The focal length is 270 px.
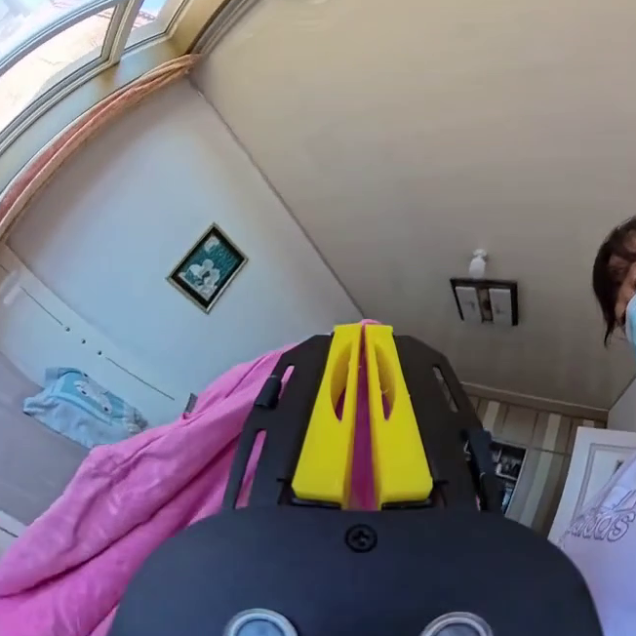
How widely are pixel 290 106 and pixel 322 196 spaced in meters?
1.016

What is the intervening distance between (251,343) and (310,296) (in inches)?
41.77

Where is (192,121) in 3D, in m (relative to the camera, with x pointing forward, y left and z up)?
(2.258, 1.336, 2.005)

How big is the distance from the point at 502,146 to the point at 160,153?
2.914 m

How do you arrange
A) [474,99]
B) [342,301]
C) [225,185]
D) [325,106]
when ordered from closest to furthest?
[474,99], [325,106], [225,185], [342,301]

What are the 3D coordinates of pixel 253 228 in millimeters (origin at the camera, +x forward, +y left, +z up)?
(2981, 743, 1002)

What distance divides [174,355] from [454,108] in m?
3.145

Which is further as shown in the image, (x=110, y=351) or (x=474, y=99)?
(x=110, y=351)

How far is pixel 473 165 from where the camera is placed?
168.8cm

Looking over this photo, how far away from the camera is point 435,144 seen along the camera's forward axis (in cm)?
173.1

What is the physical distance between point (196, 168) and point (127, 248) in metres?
1.040

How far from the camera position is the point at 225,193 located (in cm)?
269.5

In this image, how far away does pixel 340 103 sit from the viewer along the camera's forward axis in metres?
1.817

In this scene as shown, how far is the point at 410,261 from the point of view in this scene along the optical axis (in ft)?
9.728

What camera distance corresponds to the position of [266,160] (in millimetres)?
2728

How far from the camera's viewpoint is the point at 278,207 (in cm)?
316.2

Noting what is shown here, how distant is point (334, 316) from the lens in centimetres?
403.3

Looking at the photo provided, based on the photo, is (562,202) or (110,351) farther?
(110,351)

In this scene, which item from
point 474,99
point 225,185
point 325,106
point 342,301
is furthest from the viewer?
point 342,301

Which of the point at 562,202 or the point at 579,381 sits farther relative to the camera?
the point at 579,381

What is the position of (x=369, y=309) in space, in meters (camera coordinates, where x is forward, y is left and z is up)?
(4.300, -0.811, 0.134)

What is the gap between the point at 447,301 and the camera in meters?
3.183

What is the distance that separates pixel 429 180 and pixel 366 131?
2.211 ft
